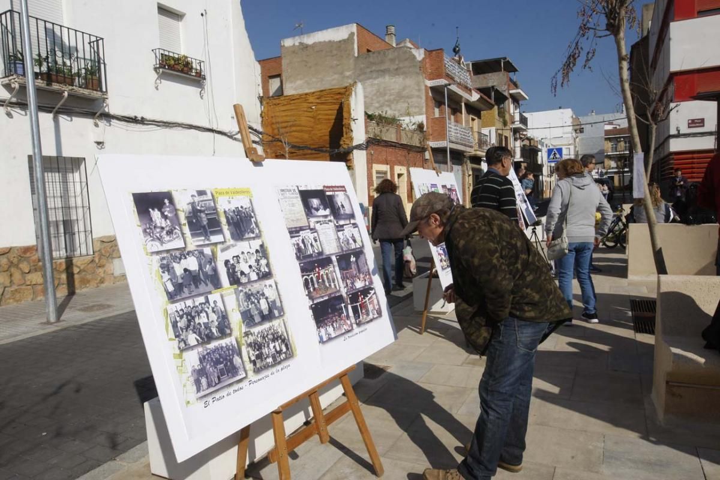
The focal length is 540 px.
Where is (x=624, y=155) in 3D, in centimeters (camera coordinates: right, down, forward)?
(2810, -901, 5706)

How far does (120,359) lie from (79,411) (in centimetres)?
148

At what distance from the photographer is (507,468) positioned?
10.0ft

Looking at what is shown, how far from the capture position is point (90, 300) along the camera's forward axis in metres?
9.23

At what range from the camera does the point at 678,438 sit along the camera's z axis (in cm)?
334

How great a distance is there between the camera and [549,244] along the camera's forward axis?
579cm

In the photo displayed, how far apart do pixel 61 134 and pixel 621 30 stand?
924 cm

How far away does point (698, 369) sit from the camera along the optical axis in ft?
11.0

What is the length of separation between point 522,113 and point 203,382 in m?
55.6

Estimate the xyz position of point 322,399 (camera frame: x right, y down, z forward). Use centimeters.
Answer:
(-28, 119, 401)

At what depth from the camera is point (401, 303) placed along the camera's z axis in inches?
306

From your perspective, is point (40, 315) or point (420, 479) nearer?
point (420, 479)

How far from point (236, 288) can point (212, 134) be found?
11301mm

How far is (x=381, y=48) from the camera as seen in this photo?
29375mm

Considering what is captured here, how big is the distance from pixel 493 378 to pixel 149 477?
2085 millimetres

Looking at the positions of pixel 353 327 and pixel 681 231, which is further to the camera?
pixel 681 231

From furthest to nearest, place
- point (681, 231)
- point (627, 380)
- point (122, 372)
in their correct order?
point (681, 231) → point (122, 372) → point (627, 380)

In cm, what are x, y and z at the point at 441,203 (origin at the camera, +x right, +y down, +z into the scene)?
(41, -18, 273)

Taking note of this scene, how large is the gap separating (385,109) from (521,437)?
26.2 m

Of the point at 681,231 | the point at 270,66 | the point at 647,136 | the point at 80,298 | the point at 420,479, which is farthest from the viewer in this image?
the point at 270,66

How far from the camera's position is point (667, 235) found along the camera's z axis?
7961 millimetres

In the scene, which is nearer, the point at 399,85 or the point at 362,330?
the point at 362,330

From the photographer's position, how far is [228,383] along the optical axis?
2449mm
